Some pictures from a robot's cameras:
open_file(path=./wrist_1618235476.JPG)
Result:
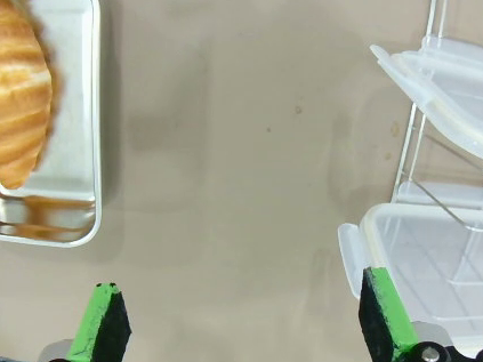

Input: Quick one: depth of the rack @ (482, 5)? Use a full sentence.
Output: From the viewpoint of this photo, the rack @ (482, 5) is 10.4in away.
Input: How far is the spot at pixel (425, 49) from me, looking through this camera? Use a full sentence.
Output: In camera coordinates, the spot at pixel (425, 49) has a depth of 11.0in.
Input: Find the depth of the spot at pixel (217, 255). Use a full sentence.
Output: From where the picture was taken, the spot at pixel (217, 255) is about 13.6in away.
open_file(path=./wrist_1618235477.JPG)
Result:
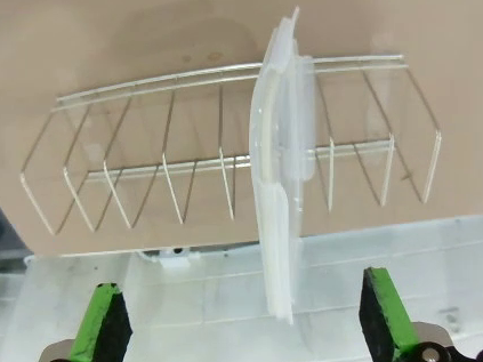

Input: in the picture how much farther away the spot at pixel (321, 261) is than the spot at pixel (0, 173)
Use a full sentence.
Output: Relative to the spot at pixel (0, 173), the spot at pixel (321, 261) is further back by 48.7in.
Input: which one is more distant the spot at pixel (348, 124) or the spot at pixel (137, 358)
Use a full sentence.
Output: Checking the spot at pixel (348, 124) against the spot at pixel (137, 358), the farther from the camera turns out to be the spot at pixel (137, 358).
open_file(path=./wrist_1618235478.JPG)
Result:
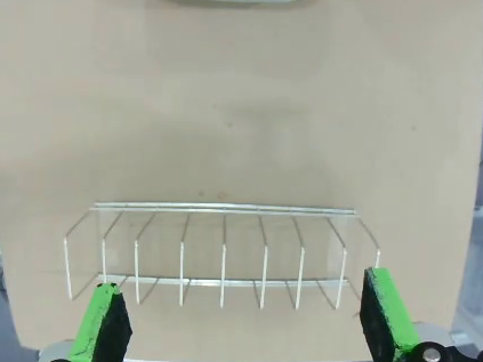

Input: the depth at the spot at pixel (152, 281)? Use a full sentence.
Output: The distance between the lens and the spot at pixel (152, 281) is 18.4in.
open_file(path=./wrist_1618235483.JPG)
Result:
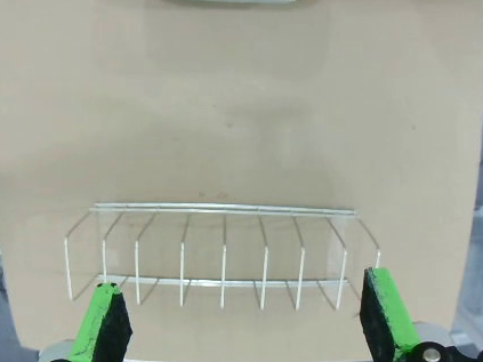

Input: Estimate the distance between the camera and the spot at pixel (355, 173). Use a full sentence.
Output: The camera is separated from the spot at pixel (355, 173) by 17.9in.
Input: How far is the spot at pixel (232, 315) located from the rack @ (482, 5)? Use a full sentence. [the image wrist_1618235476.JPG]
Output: The estimated distance from the rack @ (482, 5) to the spot at pixel (232, 315) is 13.6in.
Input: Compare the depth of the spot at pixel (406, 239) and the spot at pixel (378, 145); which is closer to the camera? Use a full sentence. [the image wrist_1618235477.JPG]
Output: Comparing how far the spot at pixel (406, 239) and the spot at pixel (378, 145) are from the camera, the nearer is the spot at pixel (378, 145).
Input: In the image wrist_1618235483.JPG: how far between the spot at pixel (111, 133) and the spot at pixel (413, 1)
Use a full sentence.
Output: The distance of the spot at pixel (111, 133) from the spot at pixel (413, 1) is about 14.7in.
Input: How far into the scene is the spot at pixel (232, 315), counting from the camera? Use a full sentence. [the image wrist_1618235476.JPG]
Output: Along the camera's viewing axis, the spot at pixel (232, 315) is 14.7in out.
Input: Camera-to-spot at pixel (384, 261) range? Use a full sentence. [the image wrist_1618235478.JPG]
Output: The distance between the lens and the spot at pixel (384, 261) is 18.7in.
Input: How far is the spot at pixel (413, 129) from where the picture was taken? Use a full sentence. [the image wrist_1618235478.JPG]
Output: The spot at pixel (413, 129) has a depth from the camera of 17.5in.
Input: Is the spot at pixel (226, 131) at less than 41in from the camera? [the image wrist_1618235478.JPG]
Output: yes
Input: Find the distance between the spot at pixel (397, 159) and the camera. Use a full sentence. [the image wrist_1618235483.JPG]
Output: Relative to the camera, the spot at pixel (397, 159) sits at a depth of 17.8in.
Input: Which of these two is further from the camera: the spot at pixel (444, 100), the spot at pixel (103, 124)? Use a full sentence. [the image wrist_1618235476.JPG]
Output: Between the spot at pixel (444, 100) and the spot at pixel (103, 124), the more distant from the lens is the spot at pixel (103, 124).
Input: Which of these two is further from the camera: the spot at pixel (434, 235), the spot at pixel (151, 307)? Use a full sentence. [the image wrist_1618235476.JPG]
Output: Ranking the spot at pixel (434, 235) and the spot at pixel (151, 307) by depth, the farther comes out as the spot at pixel (151, 307).
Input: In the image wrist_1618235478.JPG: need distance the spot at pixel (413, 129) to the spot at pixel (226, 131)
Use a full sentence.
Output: The Euclidean distance from the spot at pixel (413, 129) to the spot at pixel (226, 131) measures 8.4in.
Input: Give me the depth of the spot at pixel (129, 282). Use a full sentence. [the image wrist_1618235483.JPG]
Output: The spot at pixel (129, 282) lies at roughly 18.6in from the camera.
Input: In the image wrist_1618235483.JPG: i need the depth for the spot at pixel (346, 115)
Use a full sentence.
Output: In camera coordinates, the spot at pixel (346, 115) has a depth of 17.4in.
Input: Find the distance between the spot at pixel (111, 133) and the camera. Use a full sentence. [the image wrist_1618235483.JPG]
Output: Relative to the camera, the spot at pixel (111, 133) sits at a depth of 17.3in.
